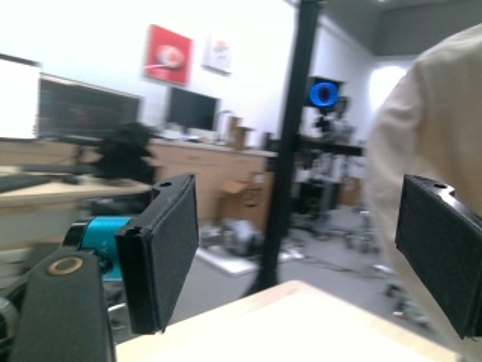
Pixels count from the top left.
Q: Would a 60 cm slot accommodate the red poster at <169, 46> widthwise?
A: Yes
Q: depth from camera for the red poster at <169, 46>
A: About 3.274 m.
